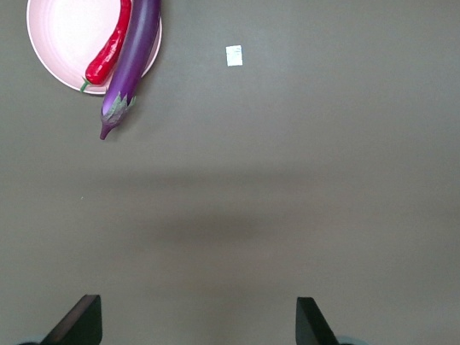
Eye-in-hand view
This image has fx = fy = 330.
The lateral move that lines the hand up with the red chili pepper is 0.168 m left.
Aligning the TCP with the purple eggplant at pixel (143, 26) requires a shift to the left.
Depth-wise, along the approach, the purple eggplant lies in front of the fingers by 0.314 m.
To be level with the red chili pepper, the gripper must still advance 0.344 m.
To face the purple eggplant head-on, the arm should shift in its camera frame up.
